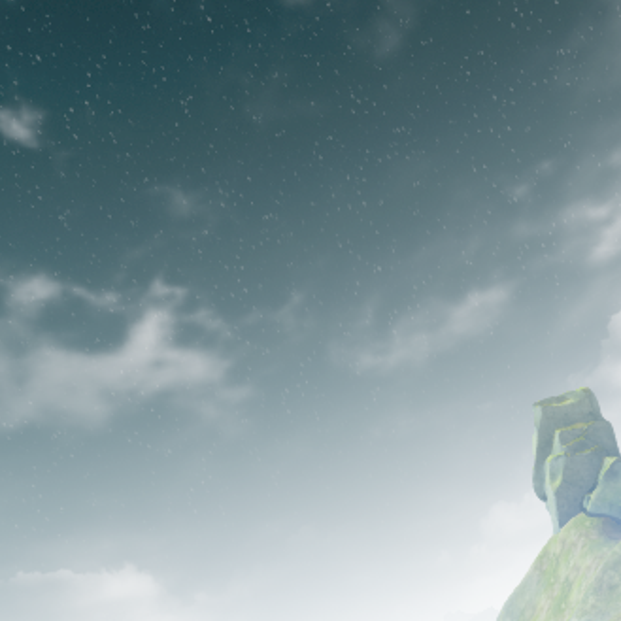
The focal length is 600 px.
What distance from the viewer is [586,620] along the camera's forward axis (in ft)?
116

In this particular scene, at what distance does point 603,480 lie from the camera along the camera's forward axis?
56909 mm

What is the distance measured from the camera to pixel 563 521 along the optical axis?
58.2 meters

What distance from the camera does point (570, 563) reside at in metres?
51.2

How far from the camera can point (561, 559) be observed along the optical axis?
5305 cm
